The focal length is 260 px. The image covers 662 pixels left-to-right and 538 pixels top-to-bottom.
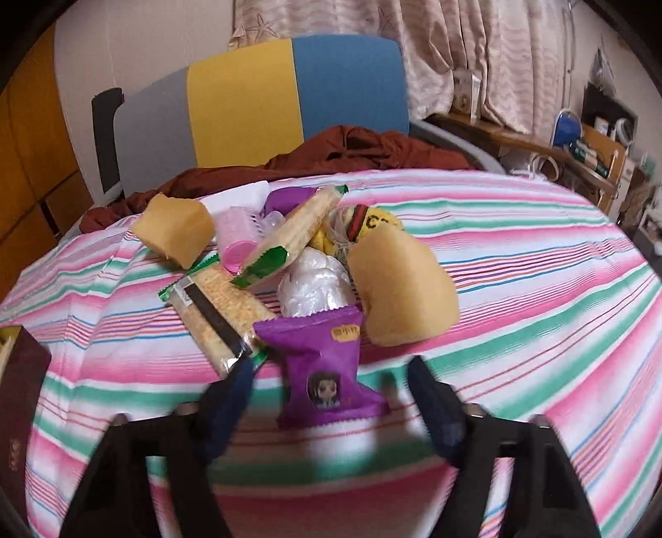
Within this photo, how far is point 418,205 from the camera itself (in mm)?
265

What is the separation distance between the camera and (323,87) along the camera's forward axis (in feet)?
2.075

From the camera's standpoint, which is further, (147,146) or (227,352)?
(147,146)

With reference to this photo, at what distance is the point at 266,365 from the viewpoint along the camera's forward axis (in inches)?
5.78

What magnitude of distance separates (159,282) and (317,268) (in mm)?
164

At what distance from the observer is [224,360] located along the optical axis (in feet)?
0.428

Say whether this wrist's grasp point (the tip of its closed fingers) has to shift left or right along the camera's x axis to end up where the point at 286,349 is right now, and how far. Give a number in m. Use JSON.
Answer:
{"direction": "left", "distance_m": 0.022}

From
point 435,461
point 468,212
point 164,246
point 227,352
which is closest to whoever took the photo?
point 435,461

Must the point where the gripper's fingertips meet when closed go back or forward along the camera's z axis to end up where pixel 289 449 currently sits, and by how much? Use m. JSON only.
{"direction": "back", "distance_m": 0.019}

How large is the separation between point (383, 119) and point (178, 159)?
727 mm

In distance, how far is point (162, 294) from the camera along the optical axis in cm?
17.4

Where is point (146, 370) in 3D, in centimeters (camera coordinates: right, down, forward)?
(-13.1, 5.8, 14.2)

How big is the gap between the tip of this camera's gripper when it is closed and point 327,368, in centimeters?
2.1

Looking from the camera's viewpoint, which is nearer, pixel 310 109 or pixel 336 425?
pixel 336 425

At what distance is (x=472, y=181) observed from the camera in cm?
31.3

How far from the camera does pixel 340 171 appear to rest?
0.392 m

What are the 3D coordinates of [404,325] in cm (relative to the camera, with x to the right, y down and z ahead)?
(3.3, 1.6, 11.0)

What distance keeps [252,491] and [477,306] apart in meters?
0.186

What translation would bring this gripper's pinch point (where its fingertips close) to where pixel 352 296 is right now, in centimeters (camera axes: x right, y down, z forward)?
(1.2, -3.3, 1.6)

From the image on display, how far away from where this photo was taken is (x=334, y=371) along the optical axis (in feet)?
0.355

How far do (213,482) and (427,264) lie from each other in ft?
0.517

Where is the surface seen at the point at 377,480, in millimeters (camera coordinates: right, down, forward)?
(23, 92, 96)

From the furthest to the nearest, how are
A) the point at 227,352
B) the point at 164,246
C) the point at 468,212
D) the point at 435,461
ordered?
the point at 468,212, the point at 164,246, the point at 227,352, the point at 435,461

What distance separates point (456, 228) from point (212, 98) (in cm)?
85.1

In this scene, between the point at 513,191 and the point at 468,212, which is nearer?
the point at 468,212

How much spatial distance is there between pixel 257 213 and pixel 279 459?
0.703 ft

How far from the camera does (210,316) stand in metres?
0.150
